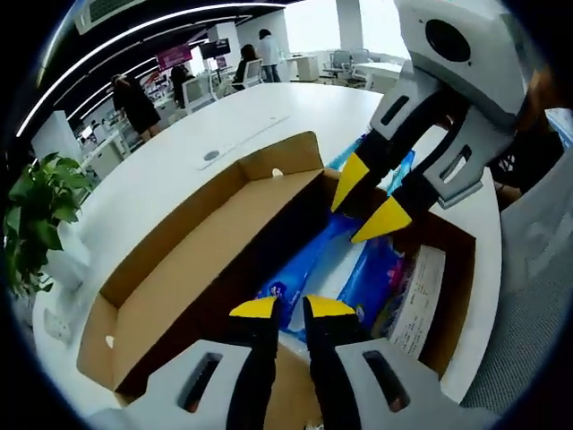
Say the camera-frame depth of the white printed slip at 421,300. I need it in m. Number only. 0.104
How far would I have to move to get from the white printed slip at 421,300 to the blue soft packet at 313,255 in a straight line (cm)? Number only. 9.1
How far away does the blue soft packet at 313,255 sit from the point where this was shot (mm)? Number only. 137
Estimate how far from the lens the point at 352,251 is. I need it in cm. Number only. 14.3
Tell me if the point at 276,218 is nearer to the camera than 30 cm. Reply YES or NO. YES.
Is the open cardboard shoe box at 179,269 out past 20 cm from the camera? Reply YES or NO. NO.
